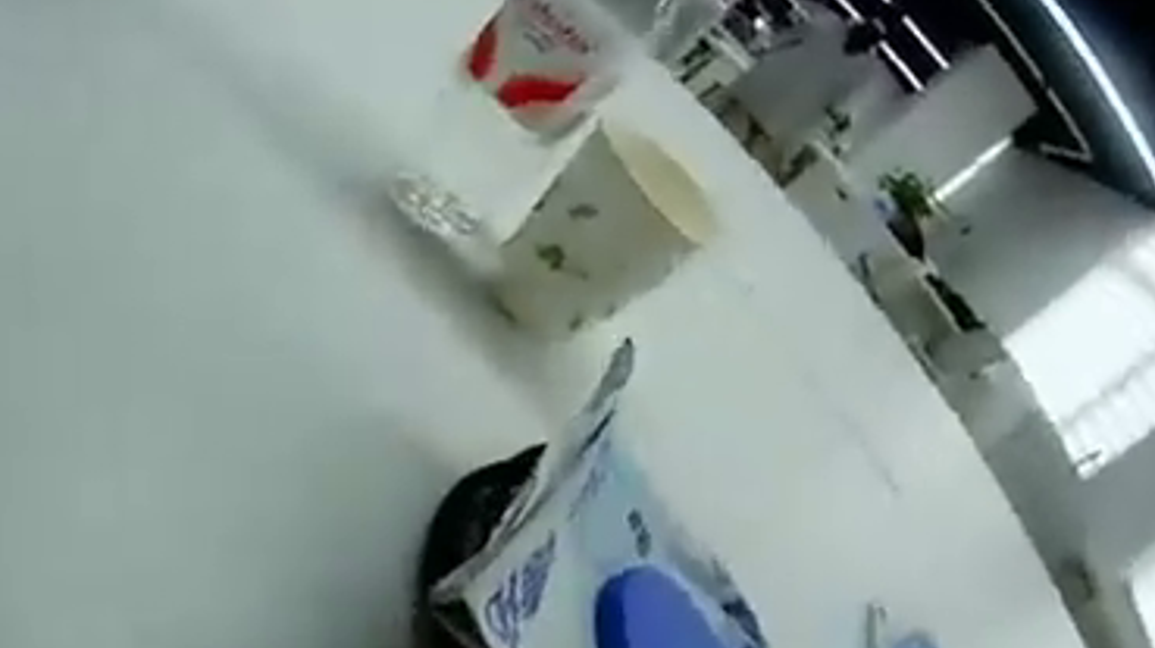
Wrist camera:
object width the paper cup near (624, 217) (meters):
0.05
